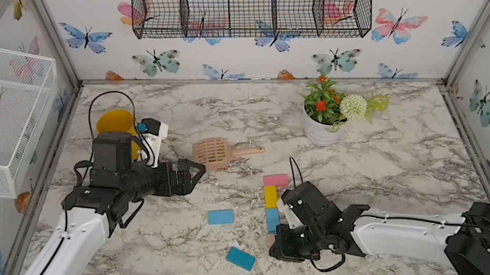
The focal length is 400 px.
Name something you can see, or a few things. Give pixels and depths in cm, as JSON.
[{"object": "teal building block", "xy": [247, 261], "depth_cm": 88.0}, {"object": "pink building block", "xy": [270, 181], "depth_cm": 102.3}, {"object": "white pot artificial flowers", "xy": [327, 111], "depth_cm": 97.0}, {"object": "beige plastic slotted scoop", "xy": [213, 153], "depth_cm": 104.7}]
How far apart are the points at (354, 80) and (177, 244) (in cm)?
73.5
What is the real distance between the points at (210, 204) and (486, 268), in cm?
62.8
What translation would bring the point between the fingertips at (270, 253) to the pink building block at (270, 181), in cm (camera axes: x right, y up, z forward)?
1.0, 13.7, 14.7
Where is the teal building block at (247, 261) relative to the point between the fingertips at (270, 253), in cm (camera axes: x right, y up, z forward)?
-5.1, -2.0, 0.4
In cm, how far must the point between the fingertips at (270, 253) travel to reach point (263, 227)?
7.1
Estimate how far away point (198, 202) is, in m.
0.977
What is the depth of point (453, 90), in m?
1.264
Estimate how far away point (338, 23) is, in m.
1.124
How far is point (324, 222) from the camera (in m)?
0.709
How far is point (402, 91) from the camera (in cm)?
121.5
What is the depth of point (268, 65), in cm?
123.1
